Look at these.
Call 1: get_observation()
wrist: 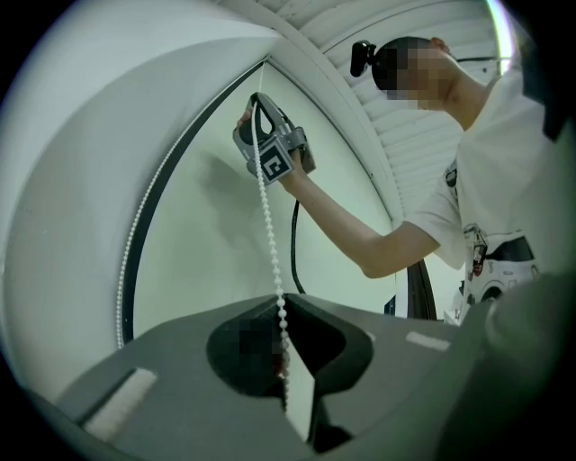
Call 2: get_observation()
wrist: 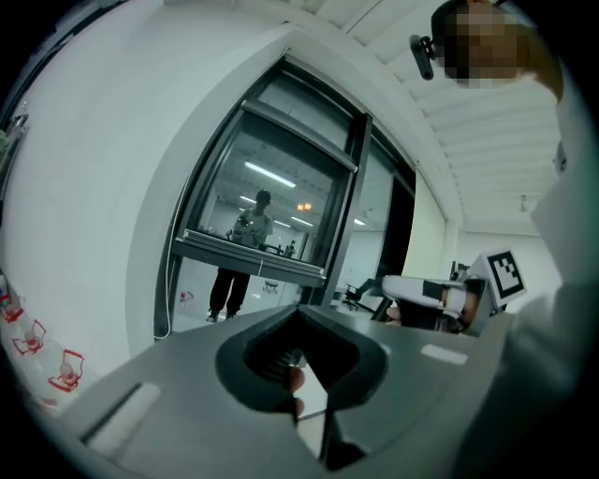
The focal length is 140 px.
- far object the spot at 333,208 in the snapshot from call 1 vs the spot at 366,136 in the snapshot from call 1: spot at 366,136 in the snapshot from call 1
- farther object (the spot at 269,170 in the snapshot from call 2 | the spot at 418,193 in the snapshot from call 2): spot at 418,193 in the snapshot from call 2
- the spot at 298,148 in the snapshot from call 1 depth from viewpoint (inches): 9.4
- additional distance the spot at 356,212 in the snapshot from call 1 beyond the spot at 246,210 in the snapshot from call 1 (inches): 24.3
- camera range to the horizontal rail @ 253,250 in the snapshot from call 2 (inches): 24.1
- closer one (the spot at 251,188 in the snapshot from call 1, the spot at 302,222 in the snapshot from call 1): spot at 251,188 in the snapshot from call 1
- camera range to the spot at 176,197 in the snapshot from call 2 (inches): 16.3
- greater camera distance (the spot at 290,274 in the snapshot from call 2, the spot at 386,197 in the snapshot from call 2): spot at 386,197 in the snapshot from call 2
